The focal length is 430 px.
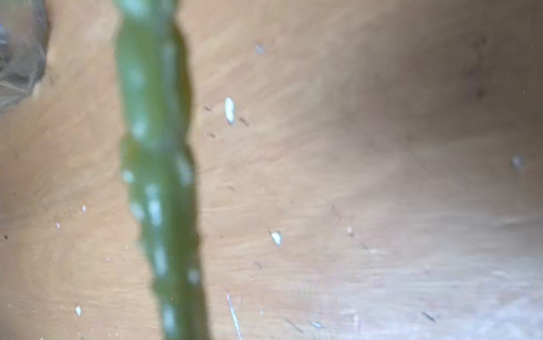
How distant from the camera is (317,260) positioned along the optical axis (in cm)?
14.8

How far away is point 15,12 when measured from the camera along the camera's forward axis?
0.206 meters

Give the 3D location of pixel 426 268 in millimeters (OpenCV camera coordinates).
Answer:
(39, 24, 127)

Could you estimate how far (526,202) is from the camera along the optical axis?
109mm

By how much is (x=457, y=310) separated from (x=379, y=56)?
6.4 centimetres

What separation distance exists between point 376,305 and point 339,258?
16mm

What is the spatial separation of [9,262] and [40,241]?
0.096 meters

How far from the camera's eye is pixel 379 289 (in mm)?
138

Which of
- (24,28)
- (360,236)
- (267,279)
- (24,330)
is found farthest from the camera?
(24,330)

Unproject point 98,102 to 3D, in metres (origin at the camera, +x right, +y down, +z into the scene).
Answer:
(-0.089, -0.032, 0.208)

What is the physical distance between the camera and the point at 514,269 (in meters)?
0.115

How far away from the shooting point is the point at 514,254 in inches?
4.48

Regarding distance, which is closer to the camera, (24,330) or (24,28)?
(24,28)

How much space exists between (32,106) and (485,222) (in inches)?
10.07

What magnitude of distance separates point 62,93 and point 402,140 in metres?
0.191

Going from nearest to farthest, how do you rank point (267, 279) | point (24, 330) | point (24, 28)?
1. point (267, 279)
2. point (24, 28)
3. point (24, 330)

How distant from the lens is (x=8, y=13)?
20.3 cm

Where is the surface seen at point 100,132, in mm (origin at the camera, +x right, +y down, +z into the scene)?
(-90, -18, 213)

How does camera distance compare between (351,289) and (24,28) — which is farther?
(24,28)

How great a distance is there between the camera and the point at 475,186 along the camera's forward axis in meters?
0.114

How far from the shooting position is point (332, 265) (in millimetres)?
145
